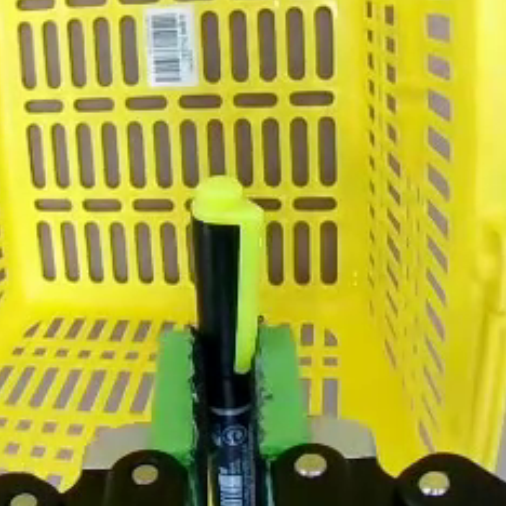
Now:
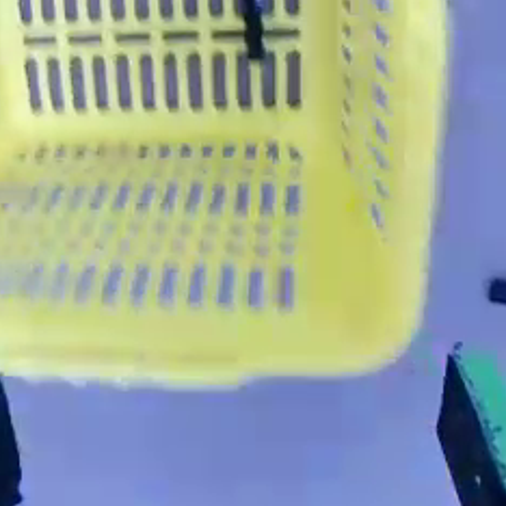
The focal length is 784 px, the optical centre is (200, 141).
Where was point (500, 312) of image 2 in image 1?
out of view
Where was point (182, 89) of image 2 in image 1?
hidden
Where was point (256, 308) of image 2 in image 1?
out of view
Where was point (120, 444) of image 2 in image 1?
out of view
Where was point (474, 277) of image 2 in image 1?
out of view
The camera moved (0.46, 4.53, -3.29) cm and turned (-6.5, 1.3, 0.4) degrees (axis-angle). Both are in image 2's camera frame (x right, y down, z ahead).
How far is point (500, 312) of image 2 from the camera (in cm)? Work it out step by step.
Same point in image 1: out of view, so can't triangulate
Estimated depth ≈ 46.6 cm
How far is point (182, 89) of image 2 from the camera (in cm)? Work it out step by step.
Same point in image 1: hidden, so can't triangulate
Estimated depth ≈ 44.2 cm
